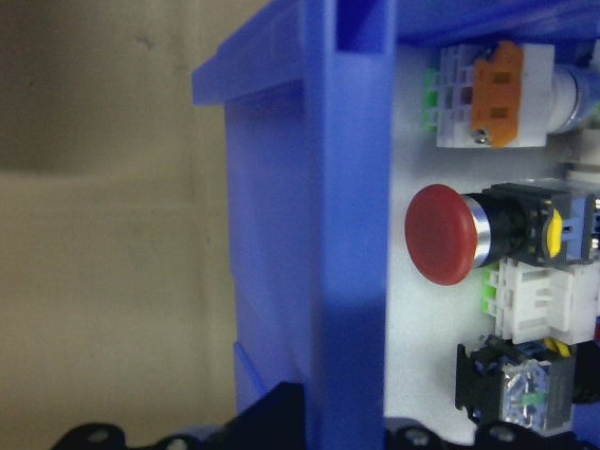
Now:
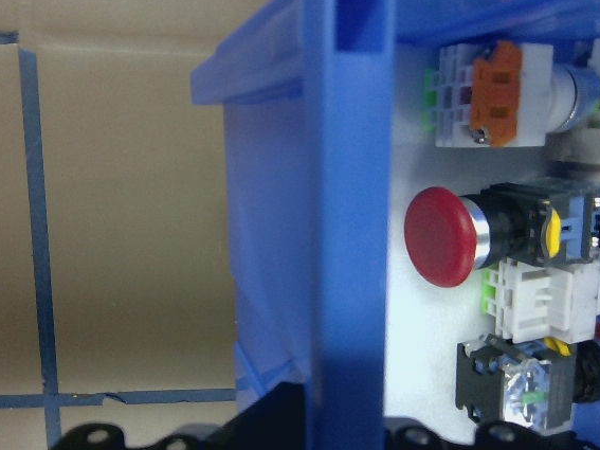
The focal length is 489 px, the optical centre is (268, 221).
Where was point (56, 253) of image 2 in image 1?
out of view
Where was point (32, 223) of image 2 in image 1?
out of view
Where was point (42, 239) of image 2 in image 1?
out of view
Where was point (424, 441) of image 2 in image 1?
on the gripper
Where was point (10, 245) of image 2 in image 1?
out of view
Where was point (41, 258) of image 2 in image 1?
out of view
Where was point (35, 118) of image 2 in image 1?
out of view
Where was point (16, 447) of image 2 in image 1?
out of view
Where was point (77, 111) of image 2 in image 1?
out of view
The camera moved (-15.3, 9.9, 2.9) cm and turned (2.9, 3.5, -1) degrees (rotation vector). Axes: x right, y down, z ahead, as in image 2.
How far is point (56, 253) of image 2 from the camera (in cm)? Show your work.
Match in image 1: out of view, so can't triangulate
Estimated depth ≈ 32.0 cm
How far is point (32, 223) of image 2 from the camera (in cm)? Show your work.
Match in image 1: out of view, so can't triangulate
Estimated depth ≈ 31.4 cm
